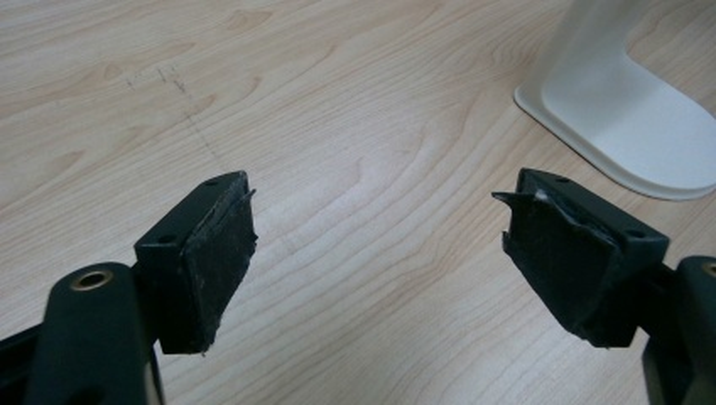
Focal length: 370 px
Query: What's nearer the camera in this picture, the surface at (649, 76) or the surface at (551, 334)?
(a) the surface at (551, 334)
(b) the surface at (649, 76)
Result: a
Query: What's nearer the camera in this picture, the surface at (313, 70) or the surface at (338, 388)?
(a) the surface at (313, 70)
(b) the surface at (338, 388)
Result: b
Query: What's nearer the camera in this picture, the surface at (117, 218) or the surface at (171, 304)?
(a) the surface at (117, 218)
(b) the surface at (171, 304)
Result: b
